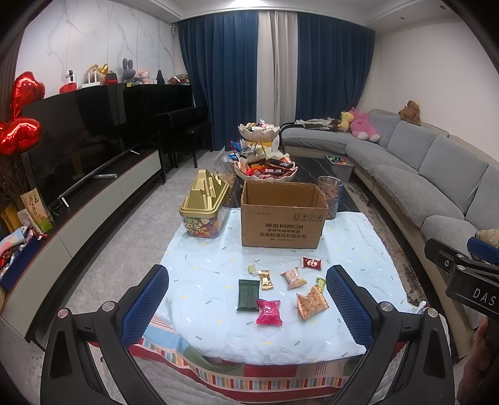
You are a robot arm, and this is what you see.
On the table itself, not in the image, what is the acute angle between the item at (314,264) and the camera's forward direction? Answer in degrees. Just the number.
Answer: 69
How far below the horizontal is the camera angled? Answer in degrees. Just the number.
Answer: 31
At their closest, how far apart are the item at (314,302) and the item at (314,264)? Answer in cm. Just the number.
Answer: 7.8
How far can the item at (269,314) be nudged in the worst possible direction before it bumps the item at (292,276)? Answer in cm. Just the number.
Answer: 4.5
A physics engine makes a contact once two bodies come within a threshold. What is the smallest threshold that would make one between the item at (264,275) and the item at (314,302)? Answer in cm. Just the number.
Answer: 7.4
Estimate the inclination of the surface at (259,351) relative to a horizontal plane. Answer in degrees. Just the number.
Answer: 0
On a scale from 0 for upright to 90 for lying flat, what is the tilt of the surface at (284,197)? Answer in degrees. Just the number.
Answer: 2
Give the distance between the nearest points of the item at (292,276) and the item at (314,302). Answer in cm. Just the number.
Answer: 2.4
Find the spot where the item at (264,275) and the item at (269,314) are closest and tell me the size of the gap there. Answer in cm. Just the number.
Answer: 4.4
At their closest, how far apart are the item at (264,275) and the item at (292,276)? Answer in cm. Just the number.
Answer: 2.8
